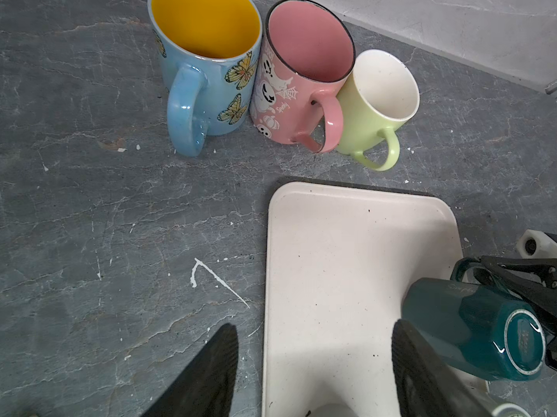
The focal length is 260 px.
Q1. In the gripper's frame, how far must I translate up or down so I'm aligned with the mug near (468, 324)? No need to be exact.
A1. down 5 in

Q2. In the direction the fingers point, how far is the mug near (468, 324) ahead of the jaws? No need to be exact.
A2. about 4 in

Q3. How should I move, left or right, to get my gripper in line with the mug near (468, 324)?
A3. right

